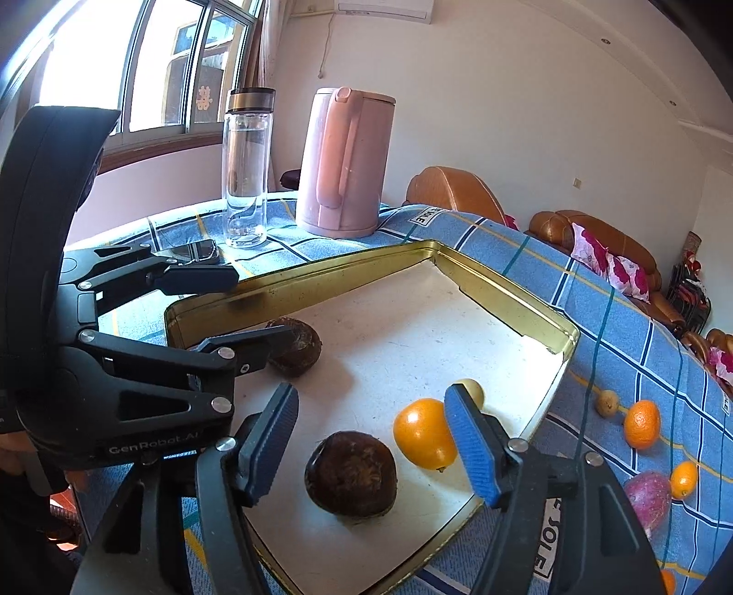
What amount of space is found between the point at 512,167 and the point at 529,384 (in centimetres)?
253.8

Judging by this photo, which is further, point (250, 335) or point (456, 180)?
point (456, 180)

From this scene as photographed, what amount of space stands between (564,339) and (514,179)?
2500mm

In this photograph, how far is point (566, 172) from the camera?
1.921 m

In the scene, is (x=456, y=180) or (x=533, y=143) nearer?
(x=456, y=180)

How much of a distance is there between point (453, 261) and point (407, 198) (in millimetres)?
1860

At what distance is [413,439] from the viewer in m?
0.131

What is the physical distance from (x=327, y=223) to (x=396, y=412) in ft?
1.001

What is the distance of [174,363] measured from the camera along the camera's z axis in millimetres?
85

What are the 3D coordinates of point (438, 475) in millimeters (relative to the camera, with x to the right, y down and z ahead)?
(38, 90, 137)

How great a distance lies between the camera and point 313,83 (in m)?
1.740

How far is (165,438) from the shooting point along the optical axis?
63 millimetres

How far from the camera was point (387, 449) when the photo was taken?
122 millimetres

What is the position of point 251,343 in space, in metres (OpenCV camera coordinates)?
(-0.055, 0.013, 0.122)

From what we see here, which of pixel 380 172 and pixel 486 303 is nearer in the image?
pixel 486 303

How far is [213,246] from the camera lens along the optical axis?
1.027ft

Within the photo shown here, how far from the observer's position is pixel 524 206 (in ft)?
7.219
